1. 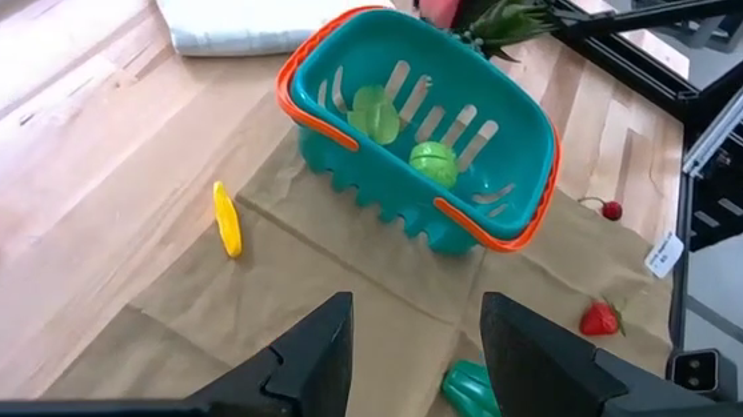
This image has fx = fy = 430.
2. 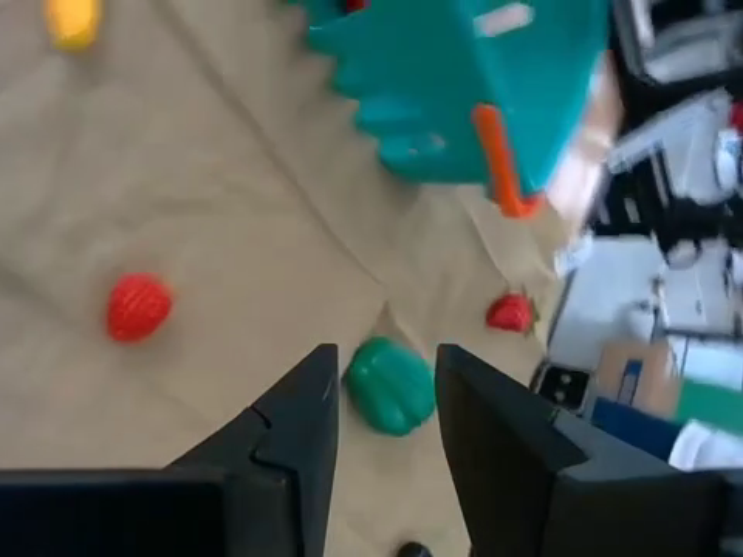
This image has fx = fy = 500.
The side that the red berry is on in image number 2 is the left.
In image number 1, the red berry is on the right.
